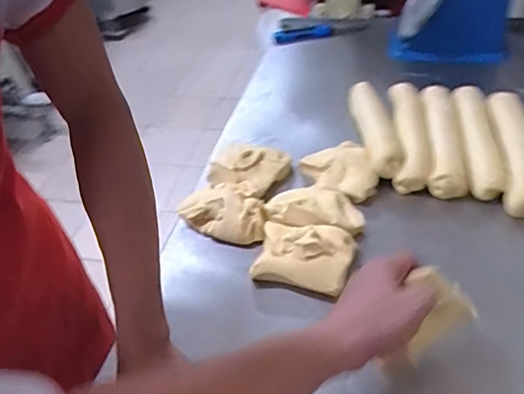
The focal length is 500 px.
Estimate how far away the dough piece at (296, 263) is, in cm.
67.1
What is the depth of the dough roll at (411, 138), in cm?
87.3
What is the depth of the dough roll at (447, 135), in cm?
86.2
